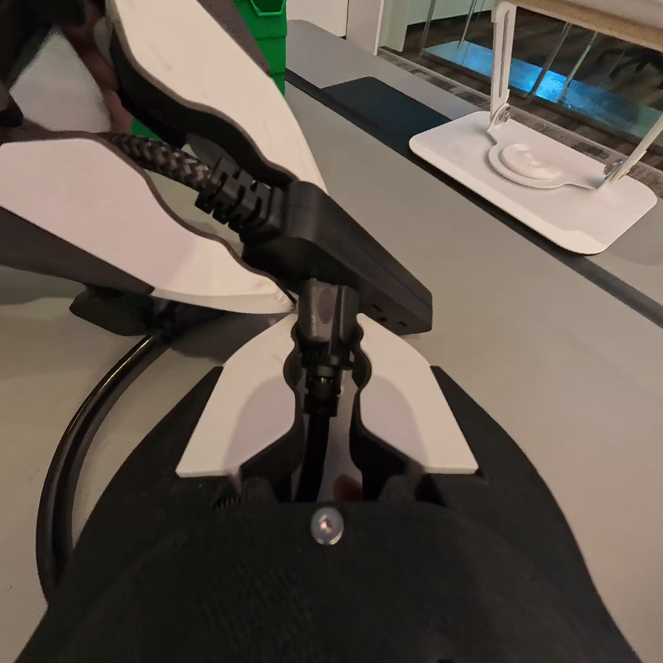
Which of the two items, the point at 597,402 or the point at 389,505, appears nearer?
the point at 389,505

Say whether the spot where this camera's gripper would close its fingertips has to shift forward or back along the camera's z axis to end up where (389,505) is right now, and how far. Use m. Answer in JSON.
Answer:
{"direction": "back", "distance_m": 0.092}

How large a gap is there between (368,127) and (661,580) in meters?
0.433

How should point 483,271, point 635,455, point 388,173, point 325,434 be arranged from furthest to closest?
point 388,173, point 483,271, point 635,455, point 325,434

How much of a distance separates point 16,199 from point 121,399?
0.420 ft

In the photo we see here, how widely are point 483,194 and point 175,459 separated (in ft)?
1.063

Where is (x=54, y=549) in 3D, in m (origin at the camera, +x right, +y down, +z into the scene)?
(-0.122, 0.096, 0.123)

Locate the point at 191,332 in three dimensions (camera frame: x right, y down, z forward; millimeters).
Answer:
(-93, 0, 186)

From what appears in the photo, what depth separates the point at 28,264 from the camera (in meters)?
0.069

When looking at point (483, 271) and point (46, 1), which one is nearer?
point (46, 1)

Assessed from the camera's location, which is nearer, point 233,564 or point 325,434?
point 233,564

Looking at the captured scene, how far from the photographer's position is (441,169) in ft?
0.961

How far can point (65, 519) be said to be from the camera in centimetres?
13.0

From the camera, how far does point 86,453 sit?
146mm

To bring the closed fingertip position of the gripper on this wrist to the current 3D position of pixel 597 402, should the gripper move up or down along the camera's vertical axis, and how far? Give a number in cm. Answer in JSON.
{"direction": "down", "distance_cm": 5.1}

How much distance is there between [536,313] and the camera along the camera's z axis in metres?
0.208

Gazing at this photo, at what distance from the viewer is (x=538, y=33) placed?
307.2 cm

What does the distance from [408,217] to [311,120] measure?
0.198 m

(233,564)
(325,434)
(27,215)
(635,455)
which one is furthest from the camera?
(635,455)

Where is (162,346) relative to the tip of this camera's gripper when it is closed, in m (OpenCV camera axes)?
(-0.106, 0.016, 0.032)

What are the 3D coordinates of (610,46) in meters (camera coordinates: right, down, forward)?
(2.725, -2.786, 2.718)

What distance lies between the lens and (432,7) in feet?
8.124

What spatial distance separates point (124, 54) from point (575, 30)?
189.38 inches

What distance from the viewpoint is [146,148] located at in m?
0.081

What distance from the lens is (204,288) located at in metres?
0.094

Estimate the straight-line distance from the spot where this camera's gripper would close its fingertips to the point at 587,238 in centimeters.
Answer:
26.4

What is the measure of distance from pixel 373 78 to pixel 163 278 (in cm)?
50.0
